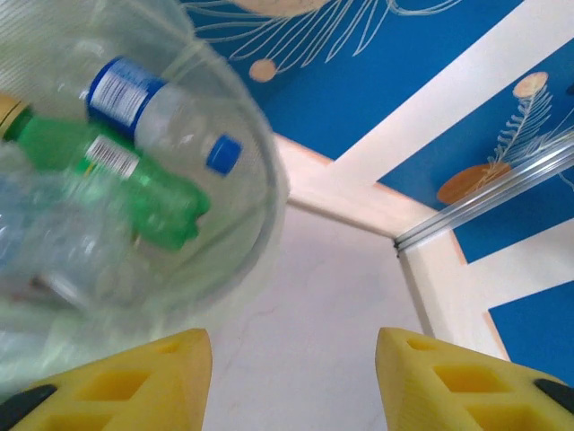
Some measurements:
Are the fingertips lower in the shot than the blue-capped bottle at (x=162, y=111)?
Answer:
Yes.
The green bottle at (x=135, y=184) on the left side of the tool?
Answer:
yes
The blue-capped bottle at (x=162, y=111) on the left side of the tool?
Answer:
yes
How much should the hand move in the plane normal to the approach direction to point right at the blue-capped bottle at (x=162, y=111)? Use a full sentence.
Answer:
The in-plane displacement from the gripper axis to the blue-capped bottle at (x=162, y=111) amounts to 9.4cm to the left and 2.9cm up.
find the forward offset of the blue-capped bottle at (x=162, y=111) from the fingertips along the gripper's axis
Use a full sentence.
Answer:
Along where the gripper points, the separation between its tips and the blue-capped bottle at (x=162, y=111) is 19.5cm.
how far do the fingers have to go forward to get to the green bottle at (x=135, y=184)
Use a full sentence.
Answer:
To be level with the green bottle at (x=135, y=184), the gripper must still advance 16.9cm.
